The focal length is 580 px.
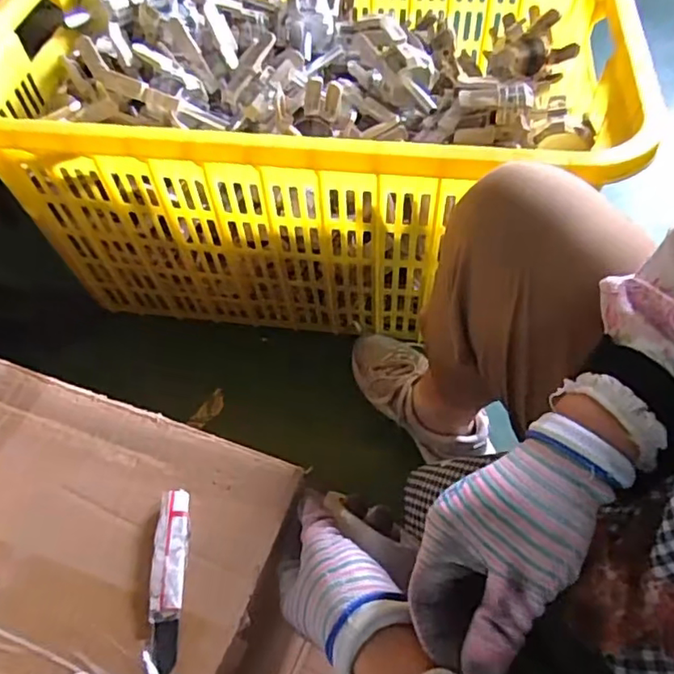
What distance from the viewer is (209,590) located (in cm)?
39.4

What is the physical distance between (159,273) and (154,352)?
8.38 inches

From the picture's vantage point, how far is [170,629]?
380 mm

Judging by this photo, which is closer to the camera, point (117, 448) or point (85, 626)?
point (85, 626)

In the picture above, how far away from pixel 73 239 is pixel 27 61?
250mm

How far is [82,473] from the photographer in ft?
1.479

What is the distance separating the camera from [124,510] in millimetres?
435

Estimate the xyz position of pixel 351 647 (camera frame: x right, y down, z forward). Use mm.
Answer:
(8, 174, 327)

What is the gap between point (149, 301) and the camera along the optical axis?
903 millimetres

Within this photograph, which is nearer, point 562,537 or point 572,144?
point 562,537

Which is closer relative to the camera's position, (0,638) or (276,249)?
(0,638)

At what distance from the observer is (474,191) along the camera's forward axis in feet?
1.403

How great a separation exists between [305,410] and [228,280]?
333mm

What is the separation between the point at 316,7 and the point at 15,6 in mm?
403

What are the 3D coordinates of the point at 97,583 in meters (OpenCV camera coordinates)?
(-0.168, 0.171, 0.408)

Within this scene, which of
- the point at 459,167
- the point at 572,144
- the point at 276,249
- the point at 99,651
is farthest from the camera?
the point at 276,249

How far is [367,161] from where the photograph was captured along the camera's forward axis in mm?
562

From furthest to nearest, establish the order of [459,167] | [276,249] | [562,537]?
1. [276,249]
2. [459,167]
3. [562,537]

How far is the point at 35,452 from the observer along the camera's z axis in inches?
18.32

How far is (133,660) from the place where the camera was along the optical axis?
37.3 centimetres

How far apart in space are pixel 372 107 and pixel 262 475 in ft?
1.800

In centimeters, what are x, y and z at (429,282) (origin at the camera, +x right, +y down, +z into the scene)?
(11.6, -7.0, 73.6)

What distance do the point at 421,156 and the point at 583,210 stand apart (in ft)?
0.617
